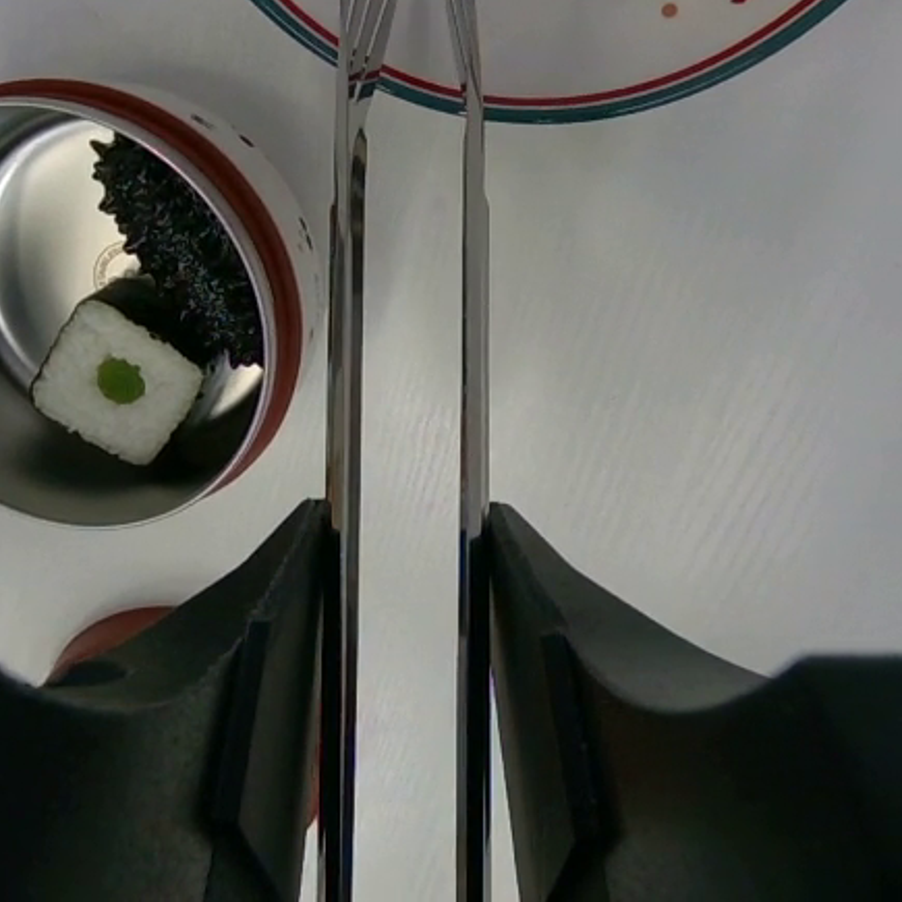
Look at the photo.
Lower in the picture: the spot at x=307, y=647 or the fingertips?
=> the spot at x=307, y=647
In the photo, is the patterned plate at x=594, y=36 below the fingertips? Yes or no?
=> no
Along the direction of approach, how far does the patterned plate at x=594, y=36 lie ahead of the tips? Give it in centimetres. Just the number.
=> 11.9
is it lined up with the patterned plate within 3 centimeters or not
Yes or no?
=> no
